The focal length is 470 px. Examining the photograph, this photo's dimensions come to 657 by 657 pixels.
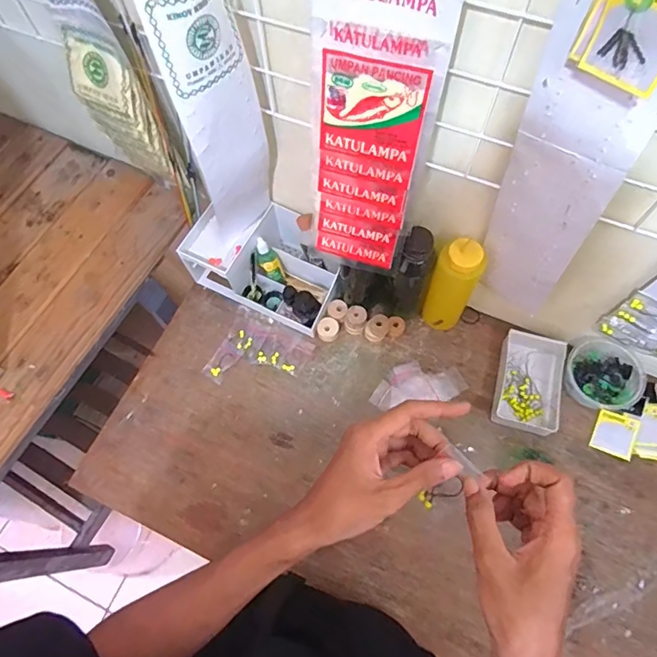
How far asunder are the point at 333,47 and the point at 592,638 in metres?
0.72

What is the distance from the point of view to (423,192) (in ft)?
1.90

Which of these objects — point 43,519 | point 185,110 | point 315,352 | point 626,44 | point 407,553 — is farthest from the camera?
point 43,519

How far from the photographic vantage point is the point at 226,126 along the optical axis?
51.6cm

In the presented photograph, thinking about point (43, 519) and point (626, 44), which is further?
point (43, 519)

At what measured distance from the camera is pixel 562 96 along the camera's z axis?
38.0 centimetres

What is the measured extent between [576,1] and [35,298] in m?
0.74

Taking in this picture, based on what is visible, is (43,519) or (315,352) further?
(43,519)

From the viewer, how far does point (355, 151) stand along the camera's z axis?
0.48 metres

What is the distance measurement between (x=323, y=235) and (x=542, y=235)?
25.6 cm

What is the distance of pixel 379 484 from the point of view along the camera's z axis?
0.36 m

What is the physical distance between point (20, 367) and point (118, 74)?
410 millimetres

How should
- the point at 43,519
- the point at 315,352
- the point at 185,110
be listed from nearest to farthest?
the point at 185,110
the point at 315,352
the point at 43,519

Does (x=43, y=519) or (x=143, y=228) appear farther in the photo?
(x=43, y=519)

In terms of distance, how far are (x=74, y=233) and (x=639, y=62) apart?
0.74 metres

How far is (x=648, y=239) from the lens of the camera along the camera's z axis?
499 mm

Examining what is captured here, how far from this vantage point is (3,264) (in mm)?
733

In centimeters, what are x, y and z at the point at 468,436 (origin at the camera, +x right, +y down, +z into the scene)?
(20.5, 15.8, 69.3)

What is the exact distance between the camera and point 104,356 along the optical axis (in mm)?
1456

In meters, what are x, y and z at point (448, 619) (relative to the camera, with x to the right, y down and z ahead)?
(0.153, 0.369, 0.602)

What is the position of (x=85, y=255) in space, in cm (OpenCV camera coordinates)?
(-37.3, -11.3, 72.8)

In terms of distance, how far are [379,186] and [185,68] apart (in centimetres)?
22.0

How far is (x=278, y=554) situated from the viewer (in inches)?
14.21
